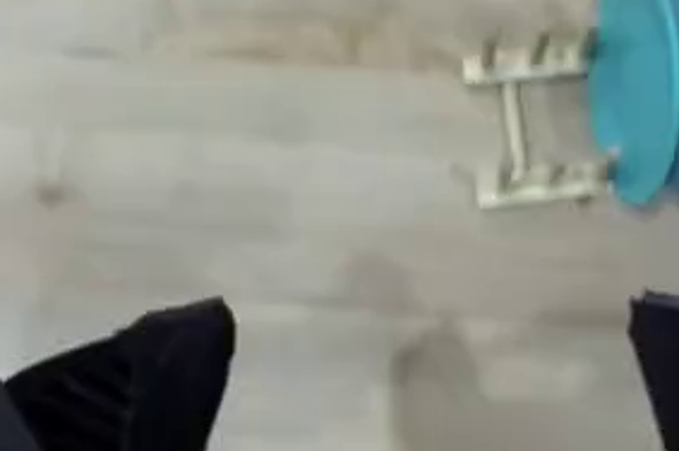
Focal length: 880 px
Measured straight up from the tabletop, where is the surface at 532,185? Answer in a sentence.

Measured up from the tabletop, the surface at 532,185 is at 0.016m.

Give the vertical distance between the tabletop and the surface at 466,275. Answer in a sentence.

Relative to the tabletop, the height of the surface at 466,275 is 0.000m.

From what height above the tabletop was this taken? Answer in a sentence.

The lens's height over the tabletop is 0.472m.

